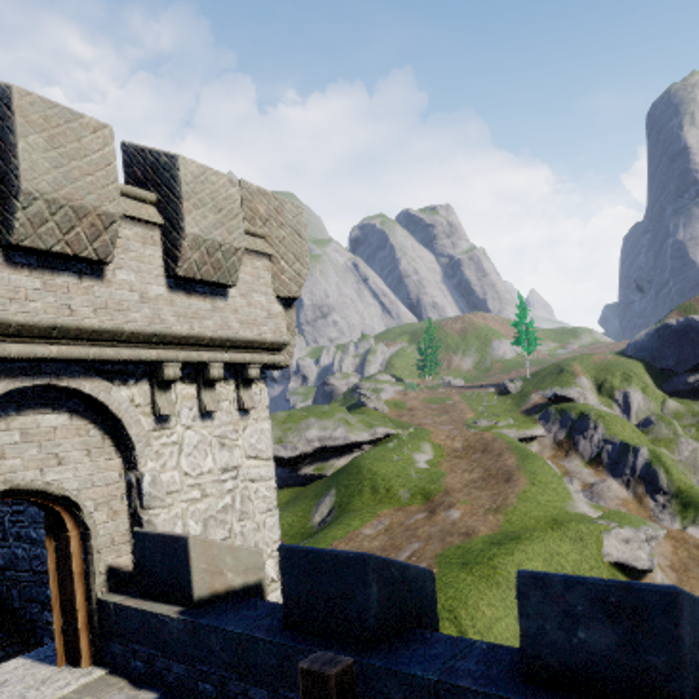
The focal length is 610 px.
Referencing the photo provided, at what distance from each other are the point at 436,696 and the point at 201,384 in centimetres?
705

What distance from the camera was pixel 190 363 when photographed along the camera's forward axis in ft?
34.8

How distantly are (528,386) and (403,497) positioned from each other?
32.6 metres

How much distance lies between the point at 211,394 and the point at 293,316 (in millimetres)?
2522

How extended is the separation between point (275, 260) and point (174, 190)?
2854mm

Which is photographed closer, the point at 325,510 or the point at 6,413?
the point at 6,413

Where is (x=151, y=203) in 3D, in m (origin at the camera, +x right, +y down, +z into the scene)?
(-2.99, -2.19, 10.10)

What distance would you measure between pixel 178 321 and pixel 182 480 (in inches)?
104

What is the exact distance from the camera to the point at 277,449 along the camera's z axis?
188 ft

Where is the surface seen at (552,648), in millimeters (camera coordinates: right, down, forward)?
(1712, 2524, 4771)

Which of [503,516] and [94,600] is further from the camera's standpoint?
[503,516]

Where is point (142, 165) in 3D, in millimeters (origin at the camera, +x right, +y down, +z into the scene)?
(-3181, -2812, 10317)

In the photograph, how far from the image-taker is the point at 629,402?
6422 centimetres

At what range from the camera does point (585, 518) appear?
128 ft

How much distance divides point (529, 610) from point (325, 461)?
54935 mm

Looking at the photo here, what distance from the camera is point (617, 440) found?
51.5m

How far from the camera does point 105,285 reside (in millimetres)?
9094

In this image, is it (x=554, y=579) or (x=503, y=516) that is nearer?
(x=554, y=579)

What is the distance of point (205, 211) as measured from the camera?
33.6ft

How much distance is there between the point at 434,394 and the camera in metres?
75.6

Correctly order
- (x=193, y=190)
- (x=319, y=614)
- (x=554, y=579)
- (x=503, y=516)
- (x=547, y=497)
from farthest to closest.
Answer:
1. (x=547, y=497)
2. (x=503, y=516)
3. (x=193, y=190)
4. (x=319, y=614)
5. (x=554, y=579)

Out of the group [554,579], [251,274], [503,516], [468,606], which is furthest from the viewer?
[503,516]

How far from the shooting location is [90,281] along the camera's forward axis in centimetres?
889
